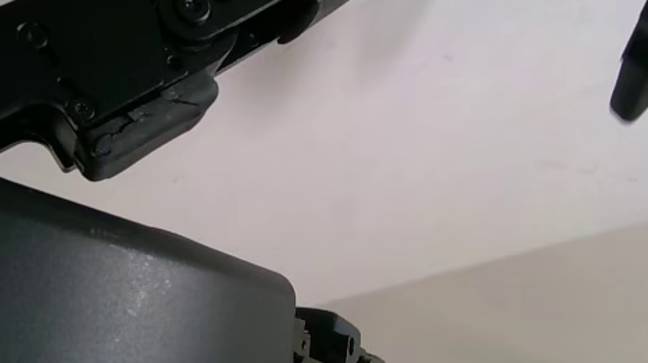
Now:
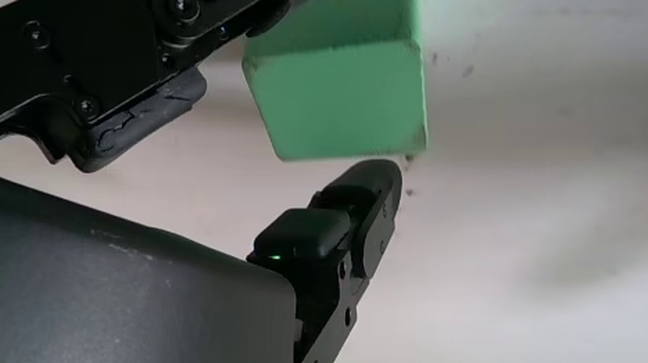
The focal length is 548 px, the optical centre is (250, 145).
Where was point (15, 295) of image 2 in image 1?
on the gripper
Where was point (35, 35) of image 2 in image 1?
on the gripper
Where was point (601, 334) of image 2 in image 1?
[313, 133]
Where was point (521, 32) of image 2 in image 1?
out of view
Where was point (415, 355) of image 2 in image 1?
[181, 220]
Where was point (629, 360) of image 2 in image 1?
[346, 161]
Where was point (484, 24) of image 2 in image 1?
out of view
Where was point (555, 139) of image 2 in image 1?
out of view
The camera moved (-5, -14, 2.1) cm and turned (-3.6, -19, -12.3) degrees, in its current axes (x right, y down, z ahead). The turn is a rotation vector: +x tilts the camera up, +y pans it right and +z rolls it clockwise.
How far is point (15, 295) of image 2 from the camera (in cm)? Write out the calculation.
Same point in image 1: it moves with the camera, so can't triangulate
Depth by eye ≈ 5.8 cm
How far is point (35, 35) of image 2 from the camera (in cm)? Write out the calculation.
Same point in image 1: it moves with the camera, so can't triangulate
Depth by eye ≈ 8.0 cm
